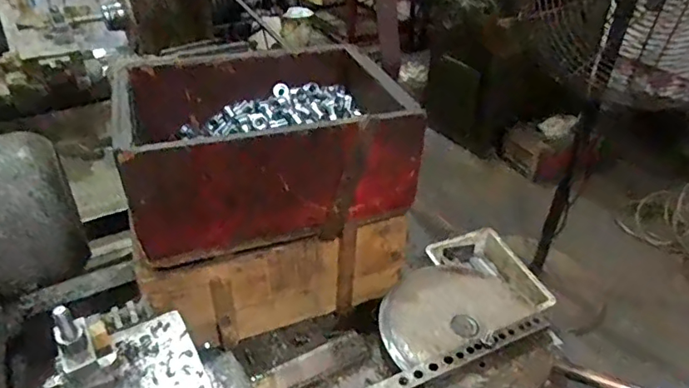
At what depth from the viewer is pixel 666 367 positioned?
1.54 meters

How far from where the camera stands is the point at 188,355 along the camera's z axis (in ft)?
1.56

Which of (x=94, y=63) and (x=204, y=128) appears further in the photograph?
(x=94, y=63)

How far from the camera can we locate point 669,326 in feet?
5.71

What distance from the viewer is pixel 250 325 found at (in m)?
0.71

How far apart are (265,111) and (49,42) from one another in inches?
27.06

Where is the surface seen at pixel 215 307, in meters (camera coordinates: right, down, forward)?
(-0.164, 0.145, 0.660)

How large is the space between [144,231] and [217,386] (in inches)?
7.39

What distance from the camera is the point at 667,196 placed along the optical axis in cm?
220.1

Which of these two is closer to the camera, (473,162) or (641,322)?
(641,322)

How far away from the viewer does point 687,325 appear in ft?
5.73

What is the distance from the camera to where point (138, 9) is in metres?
1.16

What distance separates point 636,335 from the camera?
5.530 feet

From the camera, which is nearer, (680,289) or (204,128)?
(204,128)

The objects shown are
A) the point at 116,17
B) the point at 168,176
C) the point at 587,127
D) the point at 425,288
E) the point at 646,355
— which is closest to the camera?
the point at 168,176

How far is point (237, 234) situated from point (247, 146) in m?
0.12

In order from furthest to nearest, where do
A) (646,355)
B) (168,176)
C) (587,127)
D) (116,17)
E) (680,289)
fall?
(587,127) → (680,289) → (646,355) → (116,17) → (168,176)

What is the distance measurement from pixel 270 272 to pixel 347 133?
0.21 metres

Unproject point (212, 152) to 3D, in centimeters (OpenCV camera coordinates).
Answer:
(-13.9, -4.3, 54.3)

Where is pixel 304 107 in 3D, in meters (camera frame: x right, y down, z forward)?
(-0.057, -0.121, 0.727)

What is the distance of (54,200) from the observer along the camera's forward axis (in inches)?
23.12

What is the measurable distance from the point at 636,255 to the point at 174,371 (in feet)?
6.60

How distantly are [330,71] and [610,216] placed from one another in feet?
5.92
